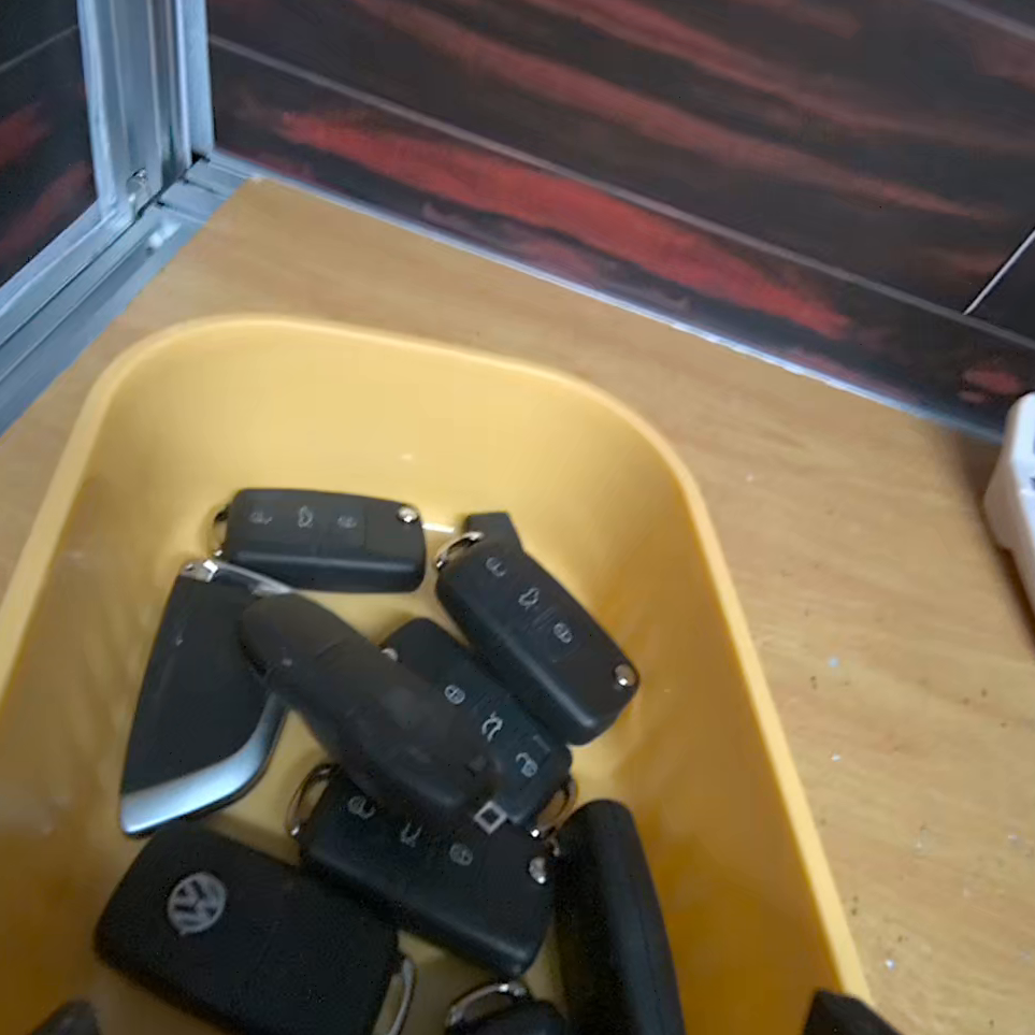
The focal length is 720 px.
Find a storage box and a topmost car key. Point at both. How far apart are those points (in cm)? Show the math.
Storage box: pixel (236, 403), depth: about 22.2 cm
Topmost car key: pixel (329, 542), depth: about 23.5 cm
Difference in the image plane: about 4.7 cm
Depth difference = 23.5 - 22.2 = 1.3 cm
Total distance = sqrt(difference in the image plane^2 + depth difference^2) = sqrt(4.7^2 + 1.3^2) = 4.9 cm
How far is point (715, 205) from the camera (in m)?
0.396
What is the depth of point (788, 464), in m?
0.358
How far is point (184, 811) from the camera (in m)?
0.178
